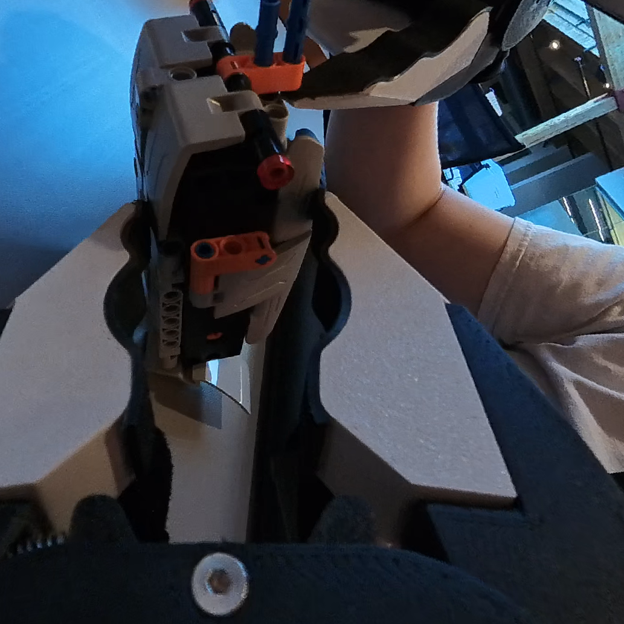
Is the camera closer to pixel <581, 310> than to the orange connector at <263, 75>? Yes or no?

No.

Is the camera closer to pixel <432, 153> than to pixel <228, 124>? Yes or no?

No.

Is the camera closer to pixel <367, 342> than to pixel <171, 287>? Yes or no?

Yes.

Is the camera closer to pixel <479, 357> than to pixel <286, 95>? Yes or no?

Yes.

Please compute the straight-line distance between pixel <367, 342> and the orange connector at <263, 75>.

Roughly 7.6 cm.

